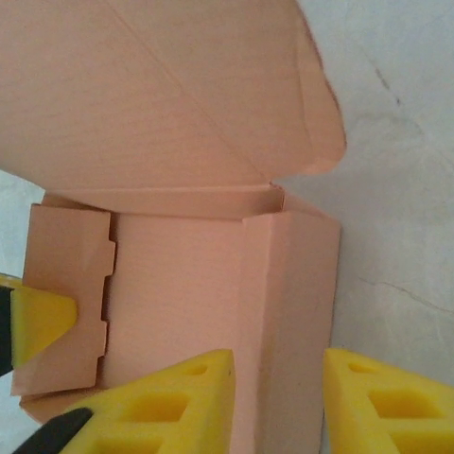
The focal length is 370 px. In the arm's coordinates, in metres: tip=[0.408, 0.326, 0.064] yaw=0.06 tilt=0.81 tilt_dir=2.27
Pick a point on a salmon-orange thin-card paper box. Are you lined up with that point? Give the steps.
Salmon-orange thin-card paper box: at (155, 115)
Going straight down, the gripper lands at: (349, 343)
Error right in the image ~ -0.016 m
Error up in the image ~ 0.060 m
Image right, in the arm's axes = (cos(yaw), sin(yaw)) = (cos(0.06), sin(0.06)) = (0.998, 0.060)
Image up, in the arm's axes = (-sin(yaw), cos(yaw)) = (-0.060, 0.998)
Move = error right * image right + error up * image up = -0.016 * (0.998, 0.060) + 0.060 * (-0.060, 0.998) = (-0.020, 0.059) m
Target = tip + move = (0.408, 0.326) + (-0.020, 0.059) = (0.388, 0.385) m
Distance to move = sqrt((-0.020)**2 + 0.059**2) = 0.062 m
Lined up (within 0.02 m)? 0.062 >= 0.02, so no
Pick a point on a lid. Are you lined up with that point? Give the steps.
Lid: at (102, 95)
Going straight down, the gripper lands at: (349, 343)
Error right in the image ~ -0.024 m
Error up in the image ~ 0.065 m
Image right, in the arm's axes = (cos(yaw), sin(yaw)) = (cos(0.06), sin(0.06)) = (0.998, 0.060)
Image up, in the arm's axes = (-sin(yaw), cos(yaw)) = (-0.060, 0.998)
Move = error right * image right + error up * image up = -0.024 * (0.998, 0.060) + 0.065 * (-0.060, 0.998) = (-0.028, 0.063) m
Target = tip + move = (0.408, 0.326) + (-0.028, 0.063) = (0.380, 0.389) m
Distance to move = sqrt((-0.028)**2 + 0.063**2) = 0.069 m
Lined up (within 0.02 m)? 0.069 >= 0.02, so no
